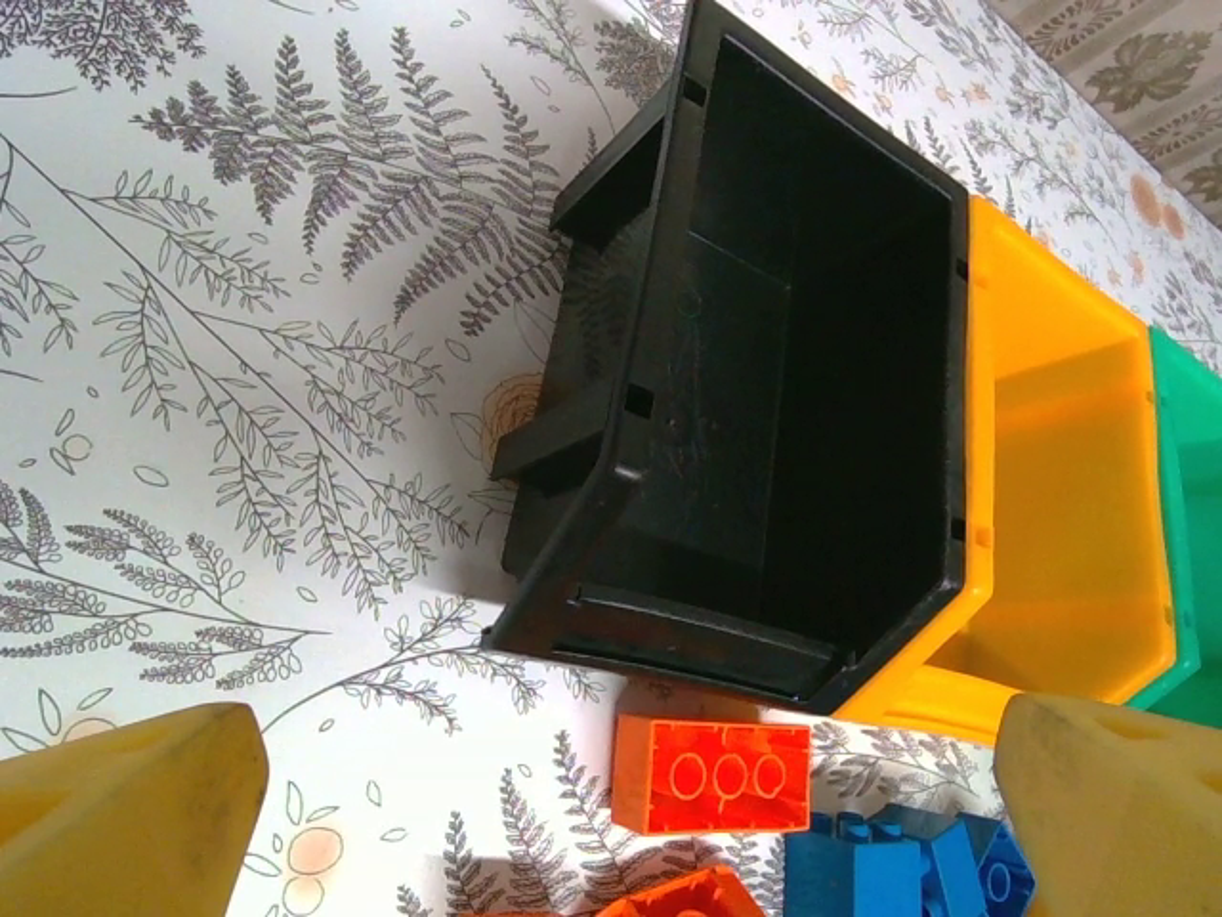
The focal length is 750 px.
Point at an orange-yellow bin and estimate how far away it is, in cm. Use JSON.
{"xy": [1062, 606], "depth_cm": 29.6}
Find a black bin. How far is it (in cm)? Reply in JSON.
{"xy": [736, 467], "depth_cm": 27.6}
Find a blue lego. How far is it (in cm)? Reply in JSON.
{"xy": [850, 868], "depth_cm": 23.4}
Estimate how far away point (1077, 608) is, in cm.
29.1
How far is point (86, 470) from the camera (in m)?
0.175
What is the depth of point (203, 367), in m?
0.192
